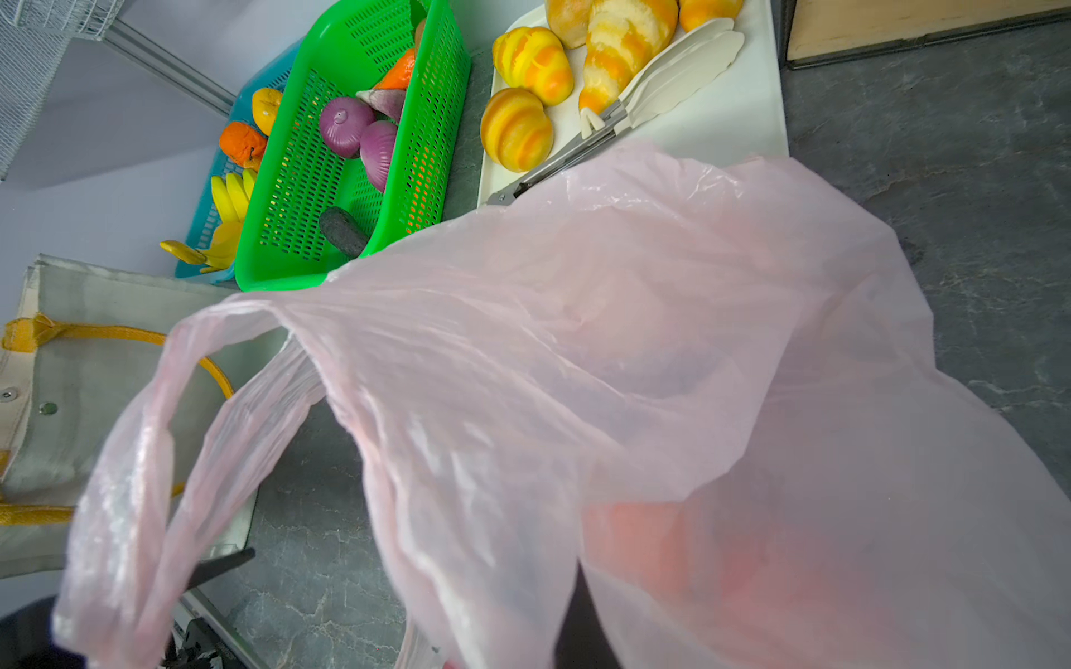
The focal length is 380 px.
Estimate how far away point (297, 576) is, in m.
0.419
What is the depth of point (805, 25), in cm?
26.0
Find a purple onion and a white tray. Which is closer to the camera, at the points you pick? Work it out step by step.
Purple onion: at (347, 115), depth: about 49.0 cm
White tray: at (727, 126), depth: about 28.1 cm
Comparison: 28.1 < 49.0
Answer: white tray
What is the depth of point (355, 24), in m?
0.497
